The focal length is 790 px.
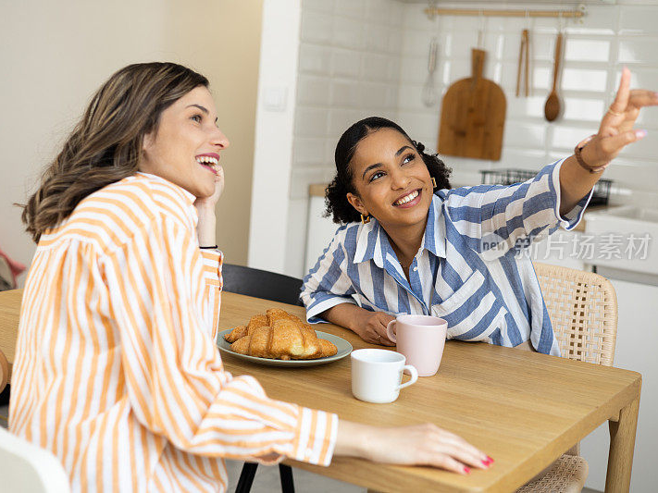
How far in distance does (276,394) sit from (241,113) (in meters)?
3.31

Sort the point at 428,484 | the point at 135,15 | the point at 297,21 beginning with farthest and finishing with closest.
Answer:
the point at 135,15
the point at 297,21
the point at 428,484

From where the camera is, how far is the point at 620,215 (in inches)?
117

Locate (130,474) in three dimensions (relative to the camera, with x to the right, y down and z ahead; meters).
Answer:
(-0.25, 0.28, 0.99)

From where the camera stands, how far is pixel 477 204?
65.2 inches

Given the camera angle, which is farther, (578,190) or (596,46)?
(596,46)

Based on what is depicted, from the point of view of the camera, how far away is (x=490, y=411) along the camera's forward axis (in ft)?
3.88

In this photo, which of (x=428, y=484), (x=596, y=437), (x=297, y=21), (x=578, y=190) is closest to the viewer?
(x=428, y=484)

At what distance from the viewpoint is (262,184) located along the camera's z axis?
10.7 feet

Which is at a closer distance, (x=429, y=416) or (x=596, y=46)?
(x=429, y=416)

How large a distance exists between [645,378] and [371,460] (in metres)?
1.83

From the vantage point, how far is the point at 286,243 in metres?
3.22

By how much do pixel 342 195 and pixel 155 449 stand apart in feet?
3.56

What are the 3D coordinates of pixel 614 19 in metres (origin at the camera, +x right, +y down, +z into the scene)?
(1.14, -0.91, 3.19)

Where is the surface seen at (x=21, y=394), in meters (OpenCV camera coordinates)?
(-0.42, 0.20, 1.08)

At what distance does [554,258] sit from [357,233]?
114 cm

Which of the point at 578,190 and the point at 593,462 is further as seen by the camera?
the point at 593,462

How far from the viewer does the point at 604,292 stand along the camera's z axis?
5.90 feet

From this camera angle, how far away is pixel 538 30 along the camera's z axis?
3.36m

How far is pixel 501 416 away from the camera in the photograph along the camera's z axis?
3.81 ft

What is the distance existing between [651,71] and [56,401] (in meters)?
2.81

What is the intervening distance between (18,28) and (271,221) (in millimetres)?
1344

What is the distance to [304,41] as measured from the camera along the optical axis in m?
3.11
